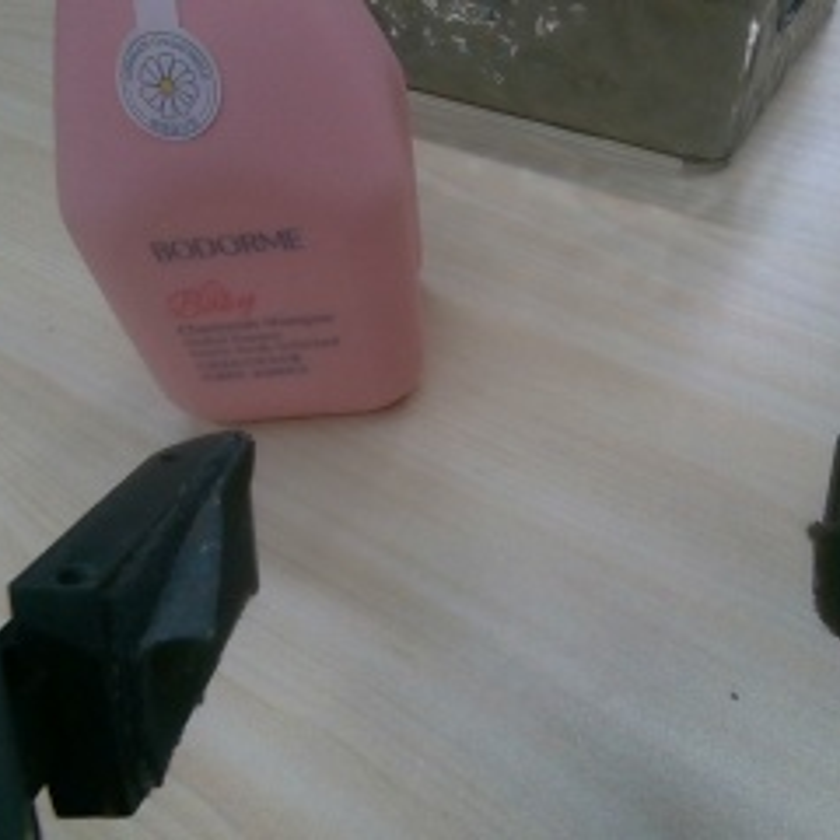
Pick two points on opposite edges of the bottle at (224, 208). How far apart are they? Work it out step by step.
Physical span ≈ 6.8 cm
Edges: (65, 214), (415, 203)
Span in pixels = √((415 - 65)² + (214 - 203)²) = 350 px
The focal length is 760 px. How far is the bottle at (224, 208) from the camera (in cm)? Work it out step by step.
Depth = focal length · physical span / span in pixels = 760 · 6.8 / 350 = 14.8 cm
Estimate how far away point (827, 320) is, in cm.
21.1
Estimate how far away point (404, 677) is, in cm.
15.6
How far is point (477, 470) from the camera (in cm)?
18.7
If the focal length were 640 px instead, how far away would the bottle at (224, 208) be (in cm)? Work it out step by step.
Depth = focal length · physical span / span in pixels = 640 · 6.8 / 350 = 12.4 cm
